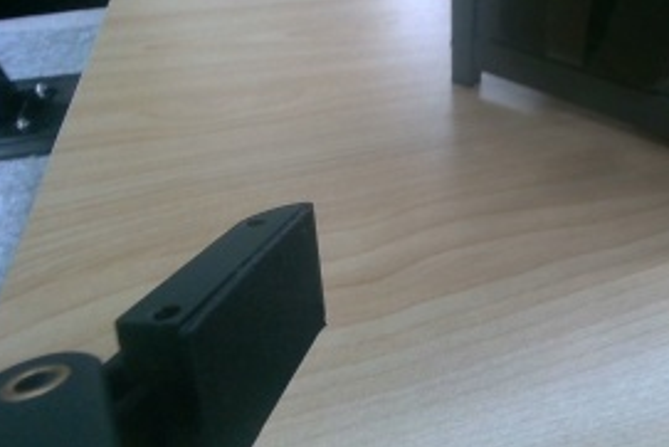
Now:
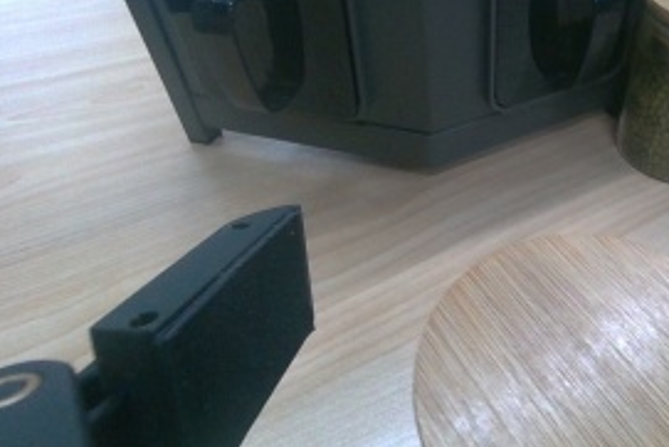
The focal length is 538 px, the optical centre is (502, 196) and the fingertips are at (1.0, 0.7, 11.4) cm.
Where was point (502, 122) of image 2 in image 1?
out of view
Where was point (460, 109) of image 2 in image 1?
out of view
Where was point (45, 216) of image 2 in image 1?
[333, 132]
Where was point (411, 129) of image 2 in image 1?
out of view
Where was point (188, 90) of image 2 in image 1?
[474, 30]
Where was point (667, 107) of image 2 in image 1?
out of view
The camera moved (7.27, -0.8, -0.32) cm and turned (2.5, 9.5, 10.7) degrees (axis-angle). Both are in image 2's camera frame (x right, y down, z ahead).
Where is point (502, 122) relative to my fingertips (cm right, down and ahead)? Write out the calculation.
In image 1: out of view, so can't triangulate
Estimated depth ~ 23.2 cm
Right of the camera = (x - centre x) * depth / focal length = (502 - 502) * 23.2 / 538 = 0.0 cm
Down from the camera = (y - centre y) * depth / focal length = (122 - 196) * 23.2 / 538 = -3.2 cm
Offset = (right, down, depth) - fingertips = (0.0, -3.2, 23.2) - (1.0, 0.7, 11.4) = (-1.0, -3.9, 11.8) cm
Between the fingers? no
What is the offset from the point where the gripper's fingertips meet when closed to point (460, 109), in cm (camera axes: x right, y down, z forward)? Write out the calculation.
In image 1: out of view, so can't triangulate
Estimated depth ~ 21.5 cm
Right of the camera = (x - centre x) * depth / focal length = (460 - 502) * 21.5 / 538 = -1.7 cm
Down from the camera = (y - centre y) * depth / focal length = (109 - 196) * 21.5 / 538 = -3.5 cm
Offset = (right, down, depth) - fingertips = (-1.7, -3.5, 21.5) - (1.0, 0.7, 11.4) = (-2.7, -4.2, 10.1) cm
Between the fingers? no
